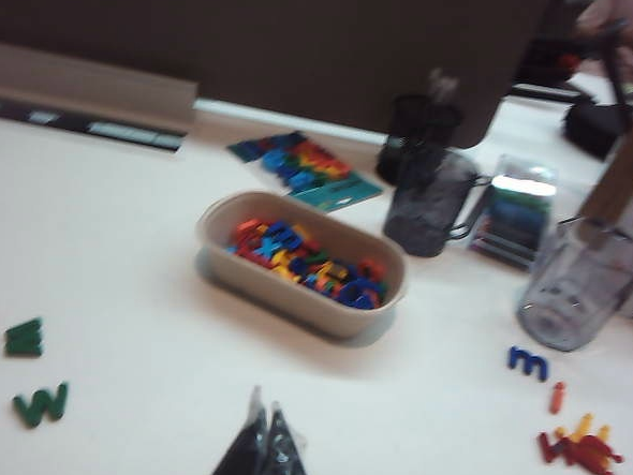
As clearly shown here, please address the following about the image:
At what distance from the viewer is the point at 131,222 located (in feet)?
1.58

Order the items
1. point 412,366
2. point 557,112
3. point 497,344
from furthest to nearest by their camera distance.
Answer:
1. point 557,112
2. point 497,344
3. point 412,366

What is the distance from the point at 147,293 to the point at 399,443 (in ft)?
0.76

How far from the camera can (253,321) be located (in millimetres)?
411

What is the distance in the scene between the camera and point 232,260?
15.69 inches

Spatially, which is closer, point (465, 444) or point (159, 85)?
point (465, 444)

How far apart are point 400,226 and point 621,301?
21.0cm

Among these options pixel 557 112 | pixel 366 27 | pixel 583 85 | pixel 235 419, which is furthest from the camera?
pixel 583 85

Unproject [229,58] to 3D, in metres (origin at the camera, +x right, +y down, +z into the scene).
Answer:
(-0.119, -0.243, 0.658)

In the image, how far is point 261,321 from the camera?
41.3 centimetres

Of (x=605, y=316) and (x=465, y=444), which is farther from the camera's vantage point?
(x=605, y=316)

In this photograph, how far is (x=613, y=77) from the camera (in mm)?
588

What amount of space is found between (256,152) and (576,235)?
38.2 cm

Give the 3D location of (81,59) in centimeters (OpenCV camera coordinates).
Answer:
(-31.3, -23.7, 64.5)

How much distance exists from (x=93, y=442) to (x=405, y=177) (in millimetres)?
360

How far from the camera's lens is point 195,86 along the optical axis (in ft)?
2.13

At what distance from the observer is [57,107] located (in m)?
0.64

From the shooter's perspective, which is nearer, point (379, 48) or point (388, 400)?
point (388, 400)

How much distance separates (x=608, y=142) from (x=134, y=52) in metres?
0.79

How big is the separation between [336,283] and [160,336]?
153 millimetres

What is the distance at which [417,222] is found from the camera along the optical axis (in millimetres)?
513

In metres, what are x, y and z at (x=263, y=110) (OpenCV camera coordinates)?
(-0.077, -0.185, 0.707)

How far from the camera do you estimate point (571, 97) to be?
1.10 meters
